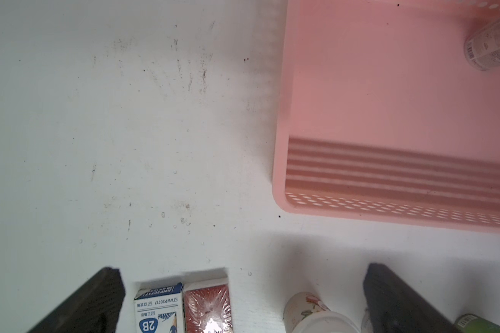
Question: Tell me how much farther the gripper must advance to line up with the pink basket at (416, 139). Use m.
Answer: 0.212 metres from the fingertips.

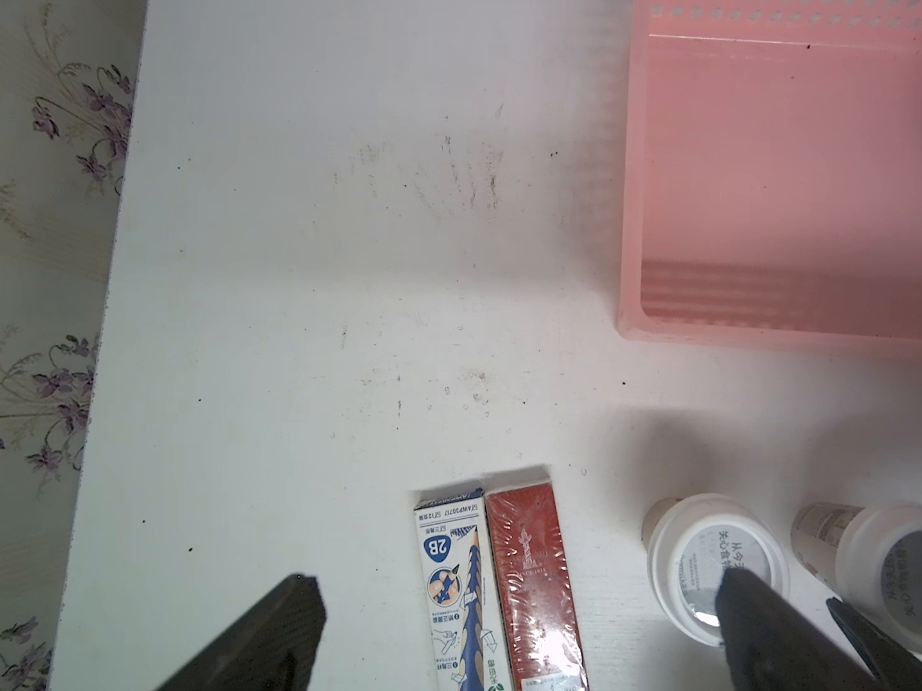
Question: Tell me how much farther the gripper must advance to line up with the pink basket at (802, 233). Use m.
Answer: 0.258 metres from the fingertips.

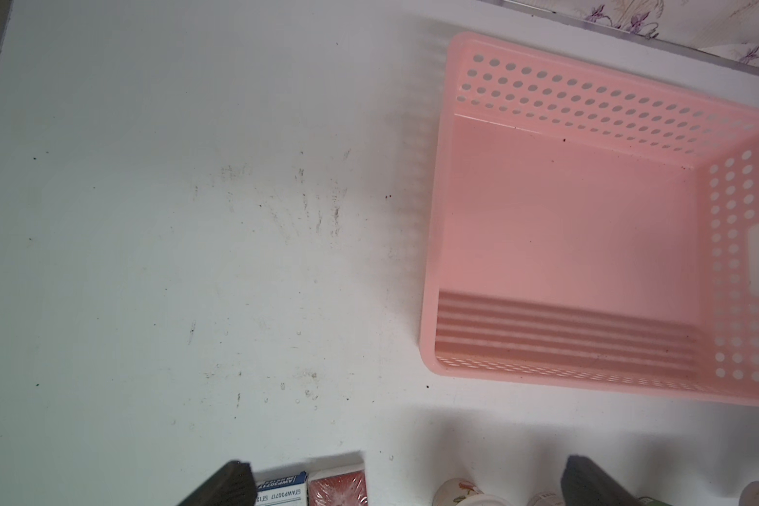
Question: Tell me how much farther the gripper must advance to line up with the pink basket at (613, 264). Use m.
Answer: 0.262 metres from the fingertips.

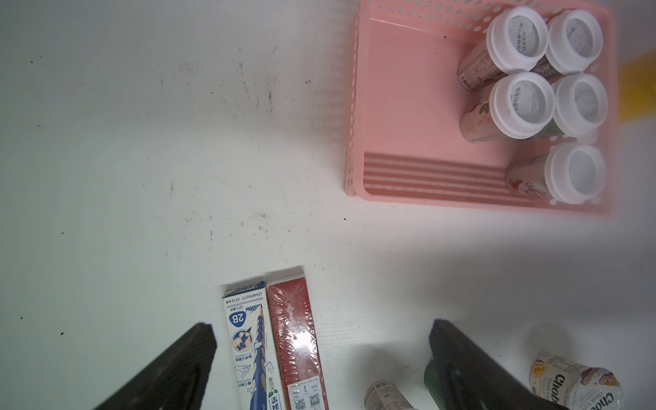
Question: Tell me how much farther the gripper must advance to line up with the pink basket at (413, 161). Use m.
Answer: 0.250 metres from the fingertips.

